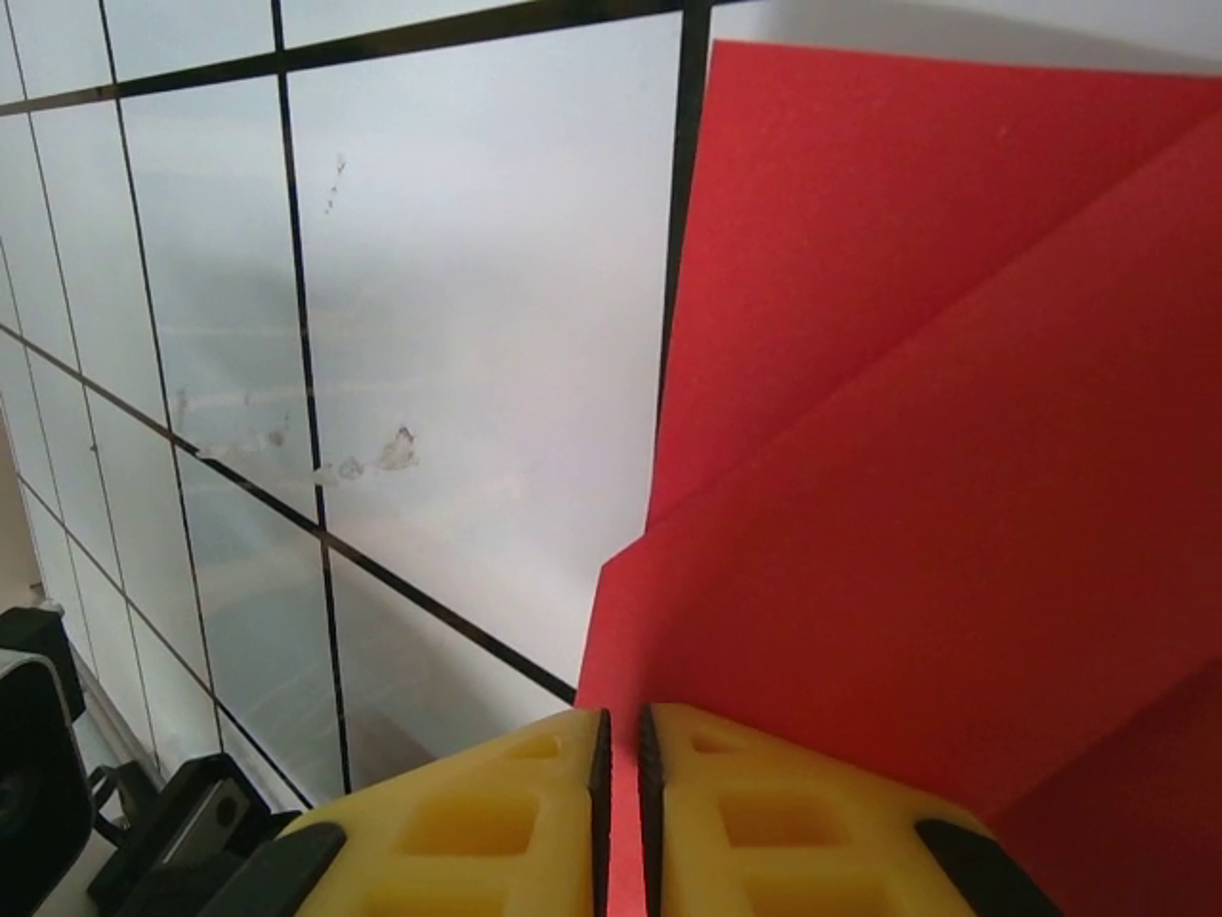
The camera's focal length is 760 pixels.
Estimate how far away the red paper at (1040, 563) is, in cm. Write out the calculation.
Physical size ≈ 3.5 cm
Edge pixels: (857, 372), (1166, 694)
Apparent size = √((1166 − 857)² + (694 − 372)²) = 446 px
Distance from the camera = focal length × physical size / apparent size = 760 × 3.5 / 446 = 6.0 cm
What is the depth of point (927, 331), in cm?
6.4
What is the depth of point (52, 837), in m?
0.123
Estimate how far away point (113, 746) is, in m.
0.441
